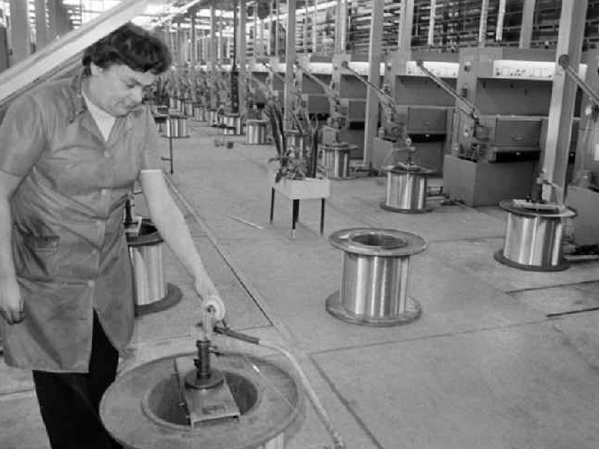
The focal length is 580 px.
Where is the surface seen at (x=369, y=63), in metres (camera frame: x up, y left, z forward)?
(2.27, -0.99, 8.22)

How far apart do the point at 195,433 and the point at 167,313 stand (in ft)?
8.10

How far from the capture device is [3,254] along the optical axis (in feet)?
5.24

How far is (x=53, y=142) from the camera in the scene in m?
1.63

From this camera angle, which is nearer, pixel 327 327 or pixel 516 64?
pixel 327 327

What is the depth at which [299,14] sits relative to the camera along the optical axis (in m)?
14.8

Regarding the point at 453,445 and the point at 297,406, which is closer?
the point at 297,406

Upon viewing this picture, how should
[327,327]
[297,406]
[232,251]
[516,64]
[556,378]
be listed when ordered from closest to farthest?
1. [297,406]
2. [556,378]
3. [327,327]
4. [232,251]
5. [516,64]

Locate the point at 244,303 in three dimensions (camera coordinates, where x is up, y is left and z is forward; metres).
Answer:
(-0.51, 0.36, 3.81)

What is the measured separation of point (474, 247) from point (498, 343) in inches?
81.2

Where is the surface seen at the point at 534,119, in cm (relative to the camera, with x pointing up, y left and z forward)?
(118, -262, 638)

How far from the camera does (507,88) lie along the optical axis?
6.71 m

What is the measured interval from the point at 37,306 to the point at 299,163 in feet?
12.2

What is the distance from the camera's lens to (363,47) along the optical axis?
11637mm

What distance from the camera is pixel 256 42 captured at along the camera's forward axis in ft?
53.8

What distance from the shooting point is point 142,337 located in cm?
332

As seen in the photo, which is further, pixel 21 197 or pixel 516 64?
pixel 516 64

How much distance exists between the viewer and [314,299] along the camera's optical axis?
3.92 m

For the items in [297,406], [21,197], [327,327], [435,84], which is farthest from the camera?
[435,84]

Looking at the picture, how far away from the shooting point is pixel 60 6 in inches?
520

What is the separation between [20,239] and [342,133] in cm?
820

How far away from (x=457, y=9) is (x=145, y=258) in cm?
788

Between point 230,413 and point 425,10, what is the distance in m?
10.8
